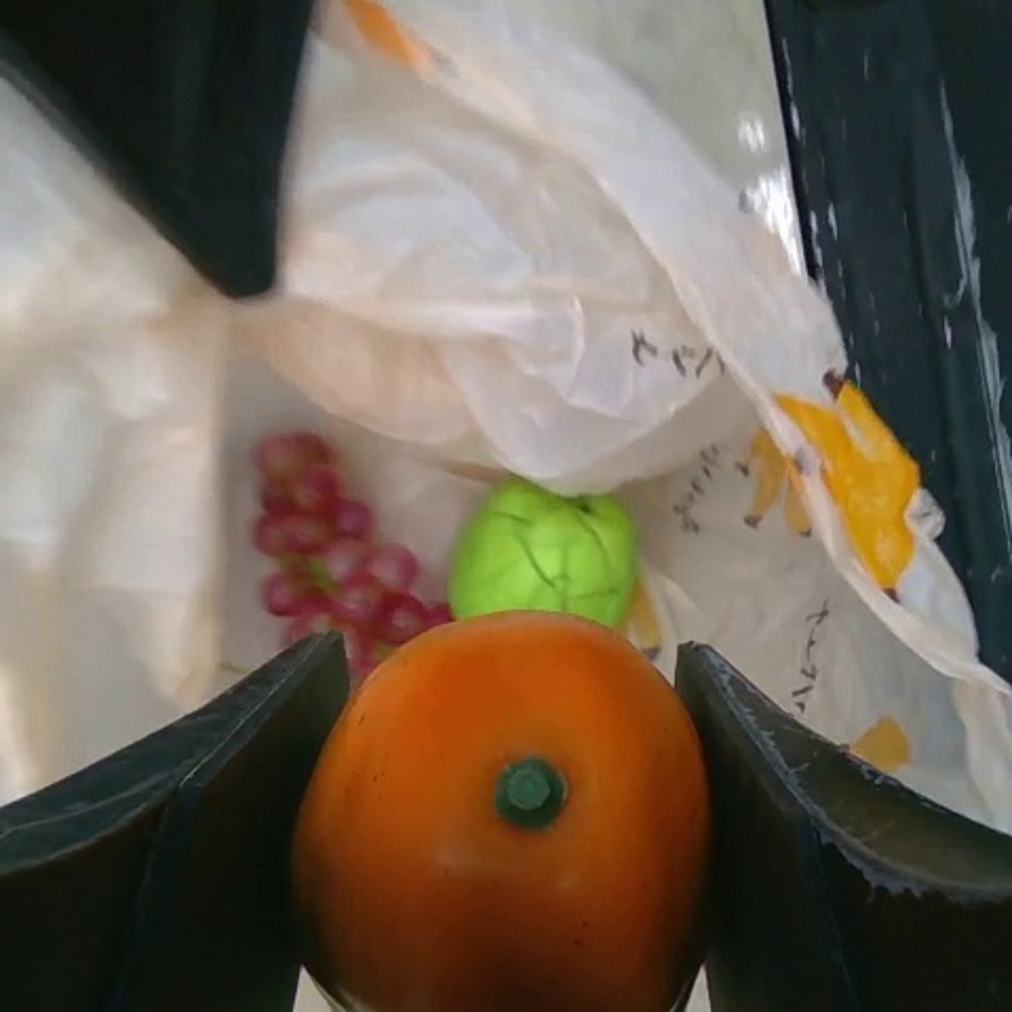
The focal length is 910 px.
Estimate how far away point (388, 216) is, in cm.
22.4
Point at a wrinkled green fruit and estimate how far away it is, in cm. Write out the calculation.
Location: (547, 547)
Edges: (459, 546), (635, 557)
Size in the image = sqrt((635 - 459)^2 + (557 - 546)^2) = 176 px
Physical size: about 6.3 cm
Distance from the camera = focal length * physical size / size in the image = 910 * 6.3 / 176 = 32.6 cm
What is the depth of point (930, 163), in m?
0.371
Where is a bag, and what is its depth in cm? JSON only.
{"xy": [540, 317], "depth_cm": 23.2}
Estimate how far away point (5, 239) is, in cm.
37.7
